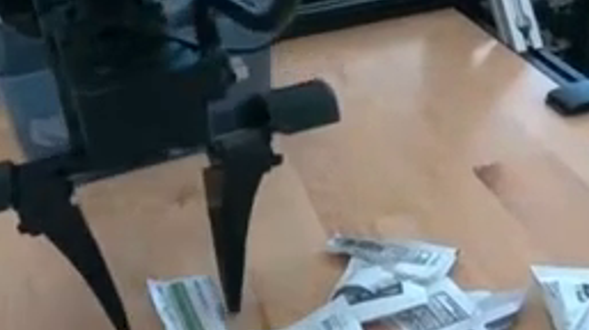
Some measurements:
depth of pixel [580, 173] Approx. 44.6 cm
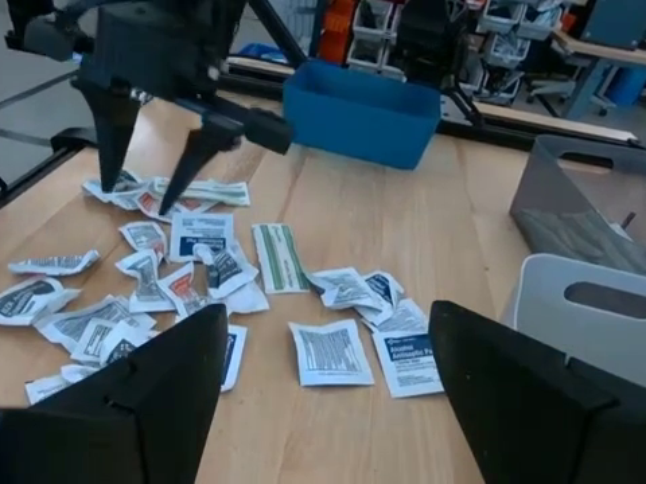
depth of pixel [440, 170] Approx. 55.0 cm
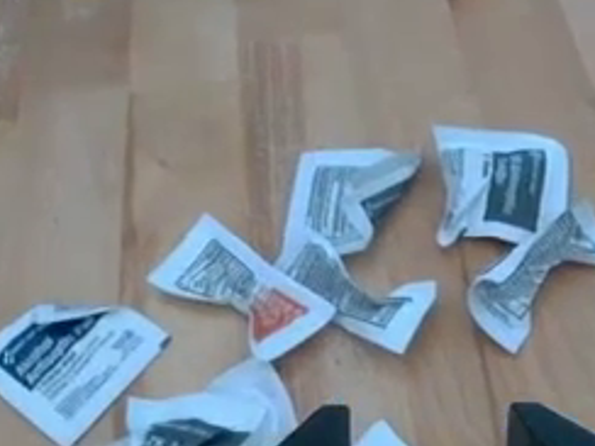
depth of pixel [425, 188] Approx. 29.0 cm
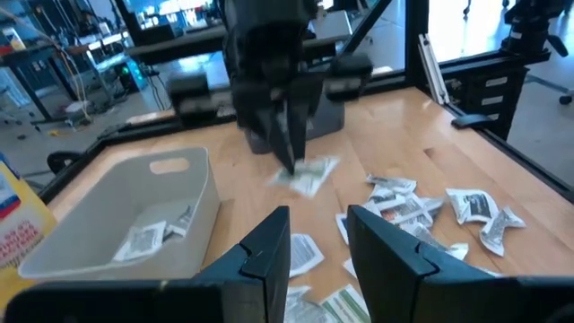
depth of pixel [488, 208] Approx. 30.5 cm
